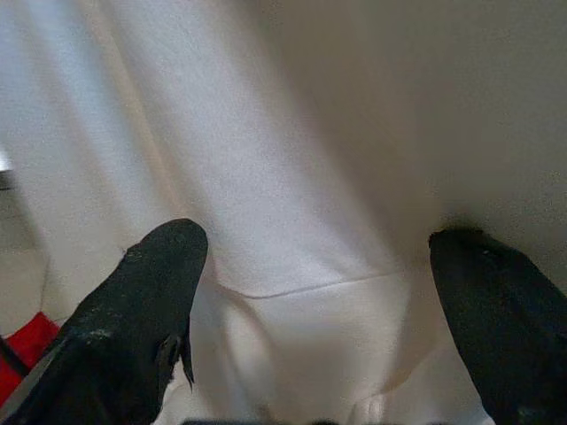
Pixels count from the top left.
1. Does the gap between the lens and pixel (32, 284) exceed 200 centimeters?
nope
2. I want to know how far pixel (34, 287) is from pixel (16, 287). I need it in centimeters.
4.7 centimeters
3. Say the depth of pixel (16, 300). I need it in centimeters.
90.8 centimeters
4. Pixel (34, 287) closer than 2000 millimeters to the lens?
yep
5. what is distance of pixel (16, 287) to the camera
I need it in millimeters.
932 millimeters
